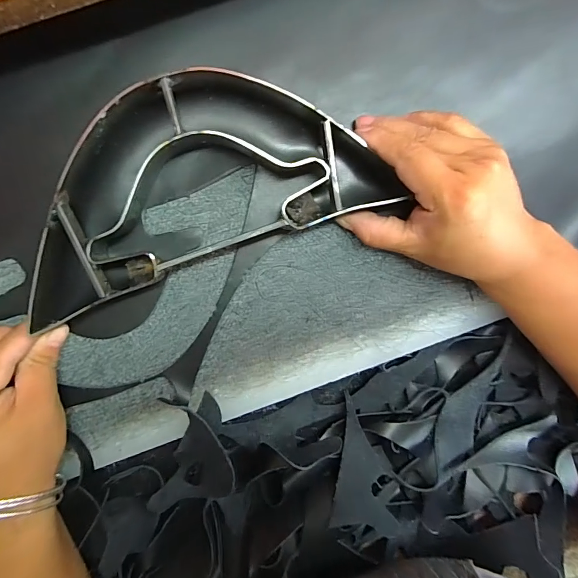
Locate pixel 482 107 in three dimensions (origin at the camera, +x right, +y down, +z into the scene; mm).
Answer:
(145, -136, 286)

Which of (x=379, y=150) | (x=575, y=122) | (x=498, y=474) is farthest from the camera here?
(x=498, y=474)

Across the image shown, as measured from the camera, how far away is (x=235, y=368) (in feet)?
0.953

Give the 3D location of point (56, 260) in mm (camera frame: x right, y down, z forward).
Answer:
(-152, -19, 251)

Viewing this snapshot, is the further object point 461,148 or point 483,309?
point 483,309

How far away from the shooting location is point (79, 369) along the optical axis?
0.913 feet

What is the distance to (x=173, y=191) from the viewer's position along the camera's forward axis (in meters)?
0.268

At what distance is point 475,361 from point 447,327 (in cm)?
4.4

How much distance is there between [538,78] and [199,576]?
46.8cm

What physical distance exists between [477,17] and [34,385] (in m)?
0.397

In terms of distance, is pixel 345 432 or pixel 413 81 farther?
pixel 345 432

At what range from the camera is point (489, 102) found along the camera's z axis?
286 mm

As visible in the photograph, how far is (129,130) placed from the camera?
257 millimetres

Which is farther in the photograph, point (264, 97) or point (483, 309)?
point (483, 309)

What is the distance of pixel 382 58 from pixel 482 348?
239mm

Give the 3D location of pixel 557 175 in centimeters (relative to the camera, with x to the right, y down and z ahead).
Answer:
(21.1, -8.9, 29.9)

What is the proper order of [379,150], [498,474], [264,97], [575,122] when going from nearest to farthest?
[379,150] < [264,97] < [575,122] < [498,474]

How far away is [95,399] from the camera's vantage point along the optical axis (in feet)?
0.926

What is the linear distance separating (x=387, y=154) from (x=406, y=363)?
169 millimetres

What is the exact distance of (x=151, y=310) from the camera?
10.93 inches

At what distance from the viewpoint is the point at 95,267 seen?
0.802ft

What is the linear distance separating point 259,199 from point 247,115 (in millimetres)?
58

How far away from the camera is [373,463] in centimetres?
31.5
